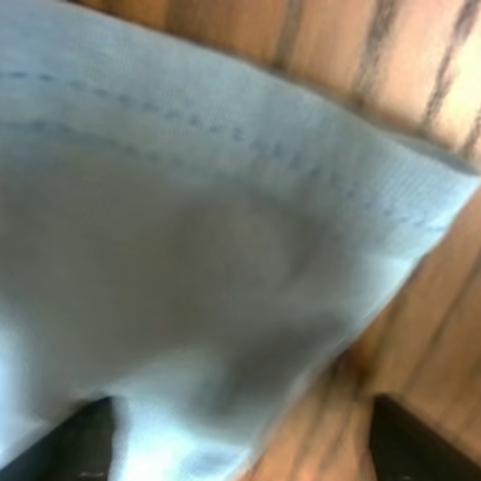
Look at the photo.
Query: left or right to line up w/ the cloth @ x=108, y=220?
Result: left
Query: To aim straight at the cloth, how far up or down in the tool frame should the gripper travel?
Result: up 44 millimeters
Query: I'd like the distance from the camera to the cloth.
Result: about 77 millimeters
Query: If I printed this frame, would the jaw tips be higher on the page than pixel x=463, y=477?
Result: yes
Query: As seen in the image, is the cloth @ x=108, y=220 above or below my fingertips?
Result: above
